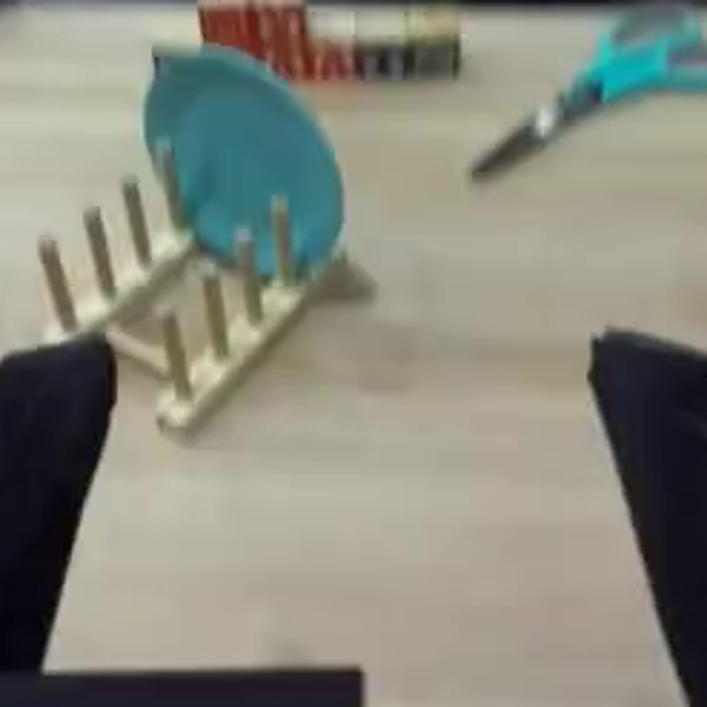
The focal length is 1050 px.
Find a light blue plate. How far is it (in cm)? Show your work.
Position in the image: (236, 127)
Endpoints: (189, 56), (304, 270)
Span in the image = sqrt((304 - 189)^2 + (270 - 56)^2) = 243 px
Physical span: about 10.8 cm
Depth = focal length * physical span / span in the image = 1050 * 10.8 / 243 = 46.7 cm
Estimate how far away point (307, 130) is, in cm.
43.8
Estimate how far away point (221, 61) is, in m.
0.443
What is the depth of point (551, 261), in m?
0.522
